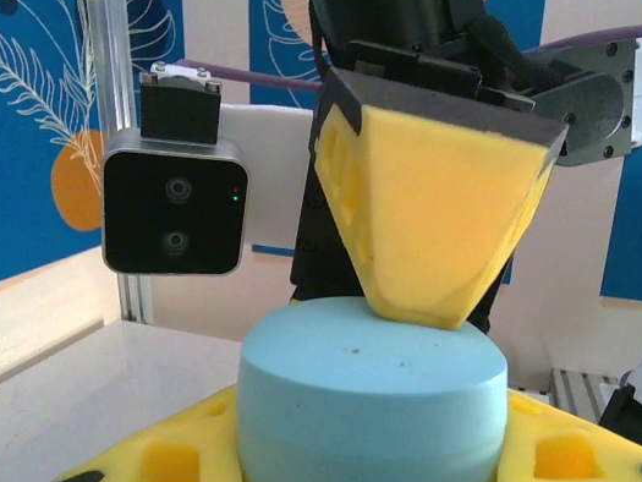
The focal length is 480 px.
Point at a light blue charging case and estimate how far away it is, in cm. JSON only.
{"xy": [372, 418], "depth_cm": 5.5}
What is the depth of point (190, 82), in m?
0.14
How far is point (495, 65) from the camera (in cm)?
21.7
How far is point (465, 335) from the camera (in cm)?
7.8
